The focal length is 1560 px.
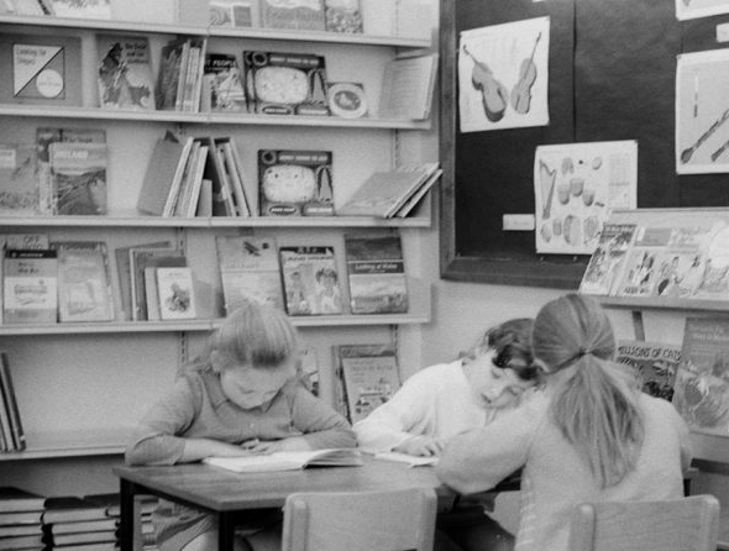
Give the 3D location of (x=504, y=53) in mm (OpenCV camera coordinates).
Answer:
(510, -806, 5717)

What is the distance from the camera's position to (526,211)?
18.5 feet

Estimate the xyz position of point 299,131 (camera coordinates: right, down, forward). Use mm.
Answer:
(-251, -556, 6068)

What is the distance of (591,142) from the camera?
5301mm

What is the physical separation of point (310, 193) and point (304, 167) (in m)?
0.10

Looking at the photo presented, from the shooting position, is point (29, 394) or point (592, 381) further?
point (29, 394)

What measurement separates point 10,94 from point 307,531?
8.88 ft

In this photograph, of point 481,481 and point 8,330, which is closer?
point 481,481

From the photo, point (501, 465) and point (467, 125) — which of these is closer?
point (501, 465)

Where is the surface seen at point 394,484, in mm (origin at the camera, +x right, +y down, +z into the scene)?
(72, 498, 3688)

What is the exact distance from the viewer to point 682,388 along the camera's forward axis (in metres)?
4.48

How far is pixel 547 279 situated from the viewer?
5.48 meters

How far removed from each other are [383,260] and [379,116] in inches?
22.1

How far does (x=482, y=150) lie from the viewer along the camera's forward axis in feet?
19.3

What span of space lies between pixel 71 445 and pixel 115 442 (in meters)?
0.16

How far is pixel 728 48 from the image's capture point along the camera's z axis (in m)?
4.71

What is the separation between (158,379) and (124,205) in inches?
26.4

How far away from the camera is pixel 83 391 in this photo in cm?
571

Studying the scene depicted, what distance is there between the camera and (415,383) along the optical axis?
15.1ft

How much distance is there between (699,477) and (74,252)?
2390mm

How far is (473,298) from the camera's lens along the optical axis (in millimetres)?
5972
